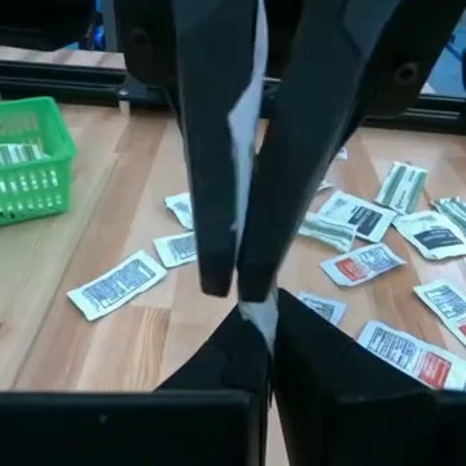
How far is the green strip seen at x=416, y=192 from where the picture was taken?
Answer: Around 399 mm.
what sideways move puts the gripper in line with the green strip seen at x=416, y=192?
Answer: Right by 166 mm.
